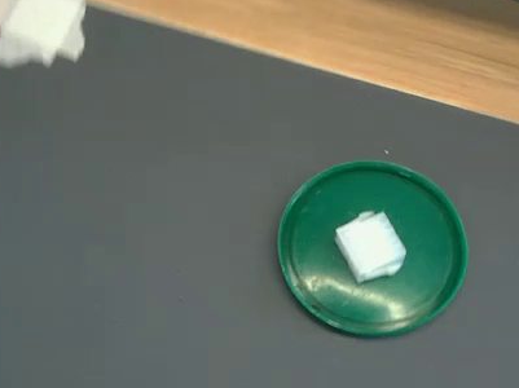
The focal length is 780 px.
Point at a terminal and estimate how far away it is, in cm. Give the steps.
Position in the image: (368, 245)
Endpoints: (356, 219), (386, 274)
Apparent size = √((386 - 356)² + (274 - 219)²) = 63 px
Physical size ≈ 3.0 cm
Depth = focal length · physical size / apparent size = 780 · 3.0 / 63 = 37.1 cm
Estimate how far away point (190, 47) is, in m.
0.404
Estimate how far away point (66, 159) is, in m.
0.380
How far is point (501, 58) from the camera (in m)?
0.409
